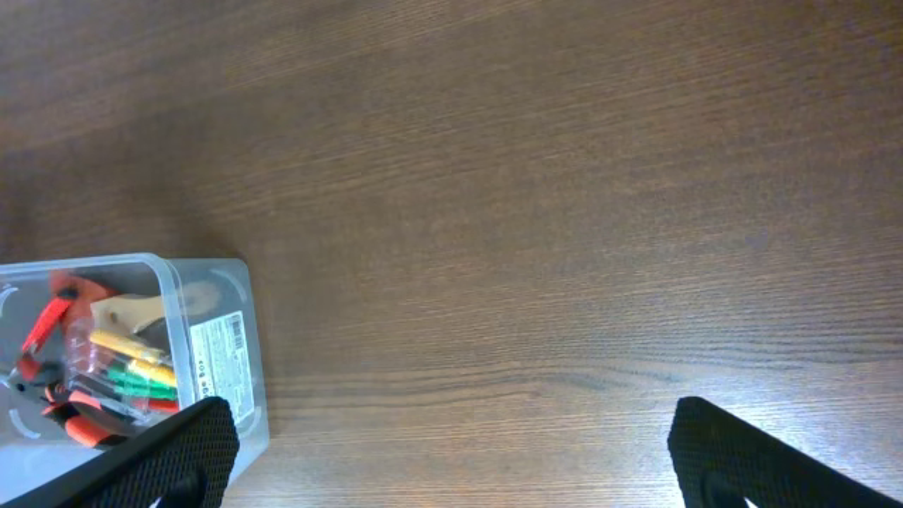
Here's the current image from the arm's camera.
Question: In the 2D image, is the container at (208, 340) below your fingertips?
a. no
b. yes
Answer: a. no

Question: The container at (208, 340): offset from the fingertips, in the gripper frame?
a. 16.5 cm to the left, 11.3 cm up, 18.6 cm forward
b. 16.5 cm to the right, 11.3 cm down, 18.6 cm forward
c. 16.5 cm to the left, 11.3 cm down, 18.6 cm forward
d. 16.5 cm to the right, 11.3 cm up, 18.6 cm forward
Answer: c. 16.5 cm to the left, 11.3 cm down, 18.6 cm forward

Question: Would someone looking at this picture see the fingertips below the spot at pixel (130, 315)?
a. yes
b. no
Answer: a. yes

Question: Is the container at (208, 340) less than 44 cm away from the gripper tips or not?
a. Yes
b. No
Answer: a. Yes

